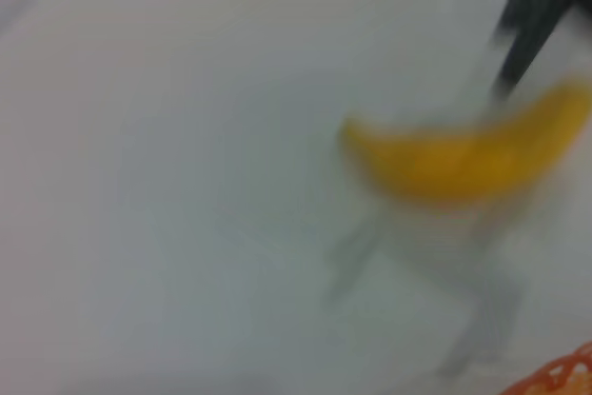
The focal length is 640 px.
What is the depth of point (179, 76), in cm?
49.4
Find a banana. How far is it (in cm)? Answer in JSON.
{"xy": [480, 163], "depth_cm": 40.8}
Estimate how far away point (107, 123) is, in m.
0.46
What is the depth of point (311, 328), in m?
0.36
